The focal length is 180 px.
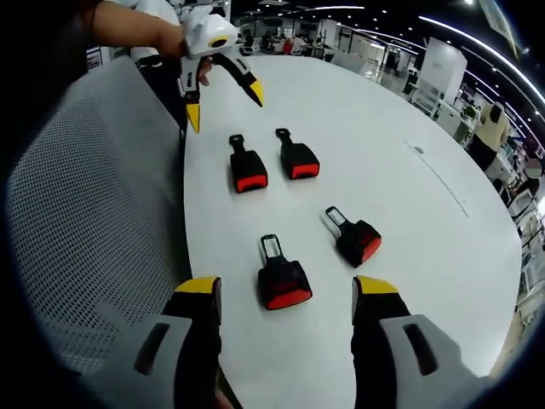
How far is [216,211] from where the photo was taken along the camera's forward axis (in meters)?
0.249

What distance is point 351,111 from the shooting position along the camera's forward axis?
51.5 centimetres

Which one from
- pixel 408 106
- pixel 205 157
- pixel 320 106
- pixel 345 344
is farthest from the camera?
pixel 408 106

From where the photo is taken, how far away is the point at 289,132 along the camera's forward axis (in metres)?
0.378

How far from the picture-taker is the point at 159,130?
27.1 centimetres

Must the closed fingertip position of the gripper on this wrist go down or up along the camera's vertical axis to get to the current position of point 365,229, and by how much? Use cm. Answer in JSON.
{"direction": "up", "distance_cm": 2.9}

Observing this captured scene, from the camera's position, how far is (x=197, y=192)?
26.7 centimetres

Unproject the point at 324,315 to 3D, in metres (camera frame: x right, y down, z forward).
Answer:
(0.053, 0.128, 0.176)

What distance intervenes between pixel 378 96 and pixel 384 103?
0.326 feet

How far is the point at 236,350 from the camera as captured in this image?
0.144 meters

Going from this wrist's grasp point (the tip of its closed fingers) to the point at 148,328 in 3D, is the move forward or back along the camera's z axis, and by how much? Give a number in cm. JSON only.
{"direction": "back", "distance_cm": 7.9}

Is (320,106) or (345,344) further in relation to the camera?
(320,106)

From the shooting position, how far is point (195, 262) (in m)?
0.201

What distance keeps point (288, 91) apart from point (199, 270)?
626 mm

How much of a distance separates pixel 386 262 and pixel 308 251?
12.1 centimetres

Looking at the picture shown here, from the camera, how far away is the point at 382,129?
483 millimetres

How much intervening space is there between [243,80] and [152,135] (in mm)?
182

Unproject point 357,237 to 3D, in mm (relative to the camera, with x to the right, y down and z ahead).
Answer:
(100, 41, 213)

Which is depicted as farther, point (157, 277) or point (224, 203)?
point (224, 203)

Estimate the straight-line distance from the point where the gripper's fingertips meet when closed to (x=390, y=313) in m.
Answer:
0.081

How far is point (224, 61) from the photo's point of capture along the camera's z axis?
212mm

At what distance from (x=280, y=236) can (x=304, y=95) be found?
1.729 feet

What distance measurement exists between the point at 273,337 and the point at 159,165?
11.79 inches

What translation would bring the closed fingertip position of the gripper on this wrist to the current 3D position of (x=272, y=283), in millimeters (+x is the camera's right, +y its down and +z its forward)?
(-10, 18, 47)

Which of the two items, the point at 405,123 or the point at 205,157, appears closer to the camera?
the point at 205,157

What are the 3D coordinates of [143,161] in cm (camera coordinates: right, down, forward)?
(-20.1, -6.5, 20.8)

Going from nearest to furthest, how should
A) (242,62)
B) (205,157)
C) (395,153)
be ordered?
(242,62) < (205,157) < (395,153)
